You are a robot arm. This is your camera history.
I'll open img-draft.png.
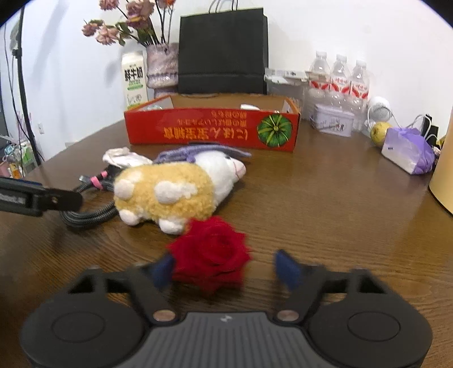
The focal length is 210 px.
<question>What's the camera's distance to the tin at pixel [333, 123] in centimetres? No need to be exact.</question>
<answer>45</answer>
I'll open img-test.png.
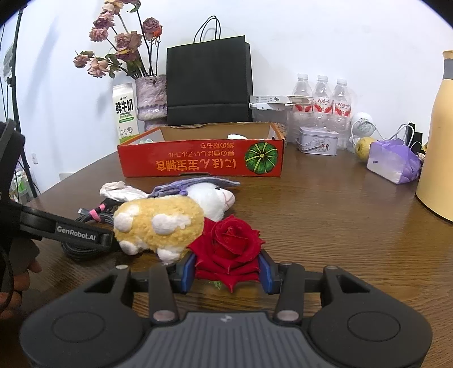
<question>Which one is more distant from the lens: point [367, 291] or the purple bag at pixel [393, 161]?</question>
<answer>purple bag at pixel [393, 161]</answer>
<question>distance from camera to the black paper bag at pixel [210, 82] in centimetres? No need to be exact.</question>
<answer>52</answer>
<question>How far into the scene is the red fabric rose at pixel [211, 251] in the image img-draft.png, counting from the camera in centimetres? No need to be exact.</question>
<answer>13</answer>
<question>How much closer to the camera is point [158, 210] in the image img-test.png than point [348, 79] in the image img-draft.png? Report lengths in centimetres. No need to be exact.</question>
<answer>27</answer>
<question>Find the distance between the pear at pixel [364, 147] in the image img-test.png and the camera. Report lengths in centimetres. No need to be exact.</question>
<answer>43</answer>
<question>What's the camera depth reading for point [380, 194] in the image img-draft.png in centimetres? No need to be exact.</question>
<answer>25</answer>
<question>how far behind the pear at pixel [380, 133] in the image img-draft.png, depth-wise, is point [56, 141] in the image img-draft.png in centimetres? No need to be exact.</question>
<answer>68</answer>
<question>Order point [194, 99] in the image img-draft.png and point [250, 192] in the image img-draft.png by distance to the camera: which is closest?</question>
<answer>point [250, 192] in the image img-draft.png</answer>
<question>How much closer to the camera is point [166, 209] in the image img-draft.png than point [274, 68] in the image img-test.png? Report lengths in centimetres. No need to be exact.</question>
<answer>39</answer>
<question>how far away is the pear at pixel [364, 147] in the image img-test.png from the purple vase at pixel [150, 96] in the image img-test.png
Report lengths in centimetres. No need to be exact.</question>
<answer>63</answer>
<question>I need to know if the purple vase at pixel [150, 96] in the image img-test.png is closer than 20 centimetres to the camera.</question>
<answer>No</answer>
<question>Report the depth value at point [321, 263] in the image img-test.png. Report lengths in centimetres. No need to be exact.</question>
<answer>19</answer>
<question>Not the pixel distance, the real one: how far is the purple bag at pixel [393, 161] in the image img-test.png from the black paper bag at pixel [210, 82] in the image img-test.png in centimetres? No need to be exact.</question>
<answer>51</answer>
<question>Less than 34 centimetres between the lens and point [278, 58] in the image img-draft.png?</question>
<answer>No</answer>
